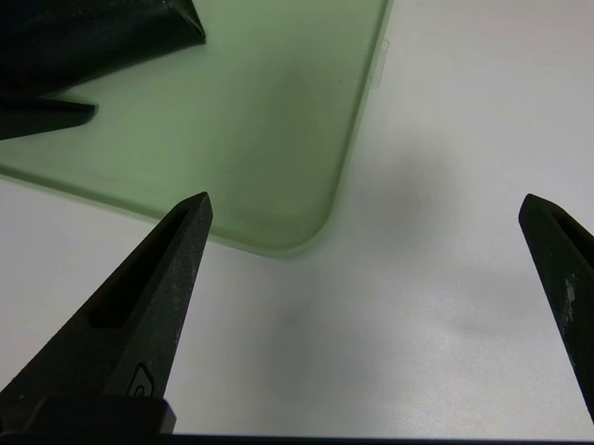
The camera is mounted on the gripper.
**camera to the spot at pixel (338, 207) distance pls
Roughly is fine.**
Approx. 9 in

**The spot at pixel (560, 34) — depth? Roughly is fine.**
Approx. 9 in

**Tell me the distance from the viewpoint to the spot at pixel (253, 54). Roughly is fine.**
Approx. 10 in

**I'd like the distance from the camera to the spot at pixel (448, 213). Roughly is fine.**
Approx. 9 in

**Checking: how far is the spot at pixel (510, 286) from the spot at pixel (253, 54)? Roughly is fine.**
Approx. 8 in

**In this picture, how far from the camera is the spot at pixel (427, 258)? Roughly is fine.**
Approx. 9 in

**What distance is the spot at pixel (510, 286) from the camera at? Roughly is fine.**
Approx. 8 in

